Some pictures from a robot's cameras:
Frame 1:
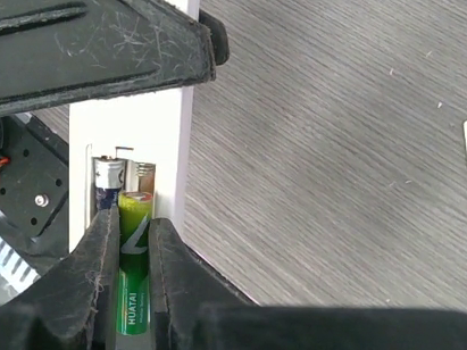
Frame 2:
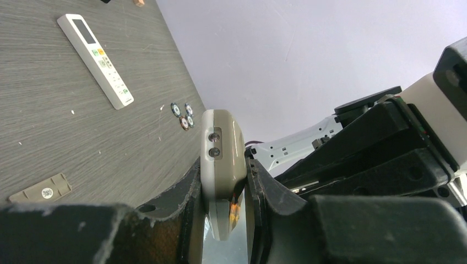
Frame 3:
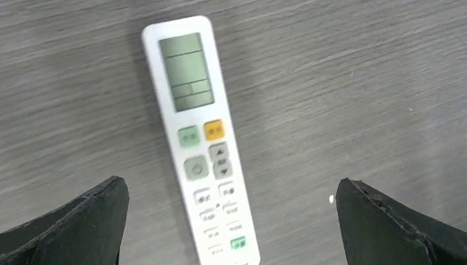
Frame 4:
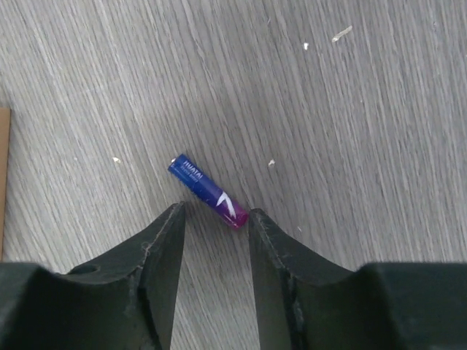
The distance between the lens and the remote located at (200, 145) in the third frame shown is 21.1 centimetres.
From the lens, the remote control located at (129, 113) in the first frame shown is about 14.4 centimetres away.
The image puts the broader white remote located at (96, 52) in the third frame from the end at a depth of 36.3 centimetres.
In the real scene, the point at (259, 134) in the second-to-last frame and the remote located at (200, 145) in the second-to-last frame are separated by 4.5 centimetres, point to point.
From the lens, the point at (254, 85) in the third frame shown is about 23.3 centimetres away.
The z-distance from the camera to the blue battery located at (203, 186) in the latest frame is 14.6 centimetres.
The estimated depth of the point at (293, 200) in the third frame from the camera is 25.3 centimetres.
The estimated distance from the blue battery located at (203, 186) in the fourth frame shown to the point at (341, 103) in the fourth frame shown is 7.6 centimetres.
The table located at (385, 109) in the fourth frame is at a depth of 15.4 centimetres.
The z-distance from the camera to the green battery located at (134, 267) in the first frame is 13.3 centimetres.
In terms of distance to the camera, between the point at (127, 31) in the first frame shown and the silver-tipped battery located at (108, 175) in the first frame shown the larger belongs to the silver-tipped battery located at (108, 175) in the first frame shown.
